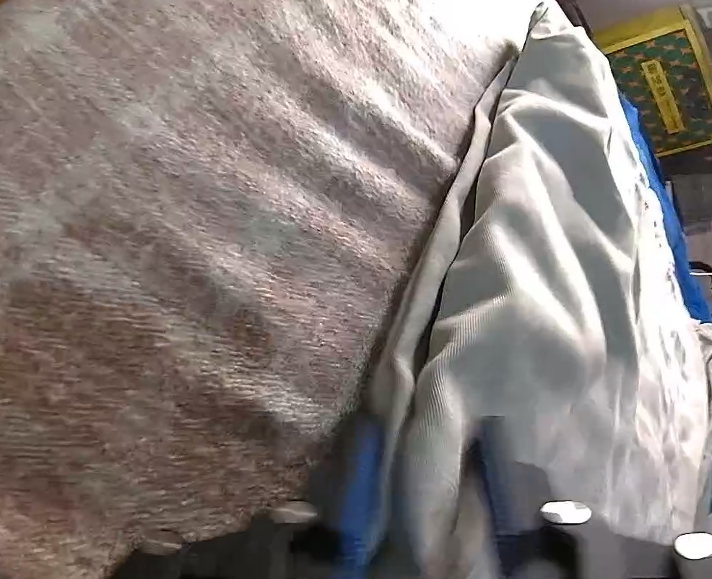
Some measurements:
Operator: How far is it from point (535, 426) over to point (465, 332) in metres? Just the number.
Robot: 0.052
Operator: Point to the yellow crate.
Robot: (670, 83)
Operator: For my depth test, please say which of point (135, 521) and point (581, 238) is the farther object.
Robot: point (581, 238)
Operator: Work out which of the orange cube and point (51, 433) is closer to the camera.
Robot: Not in frame
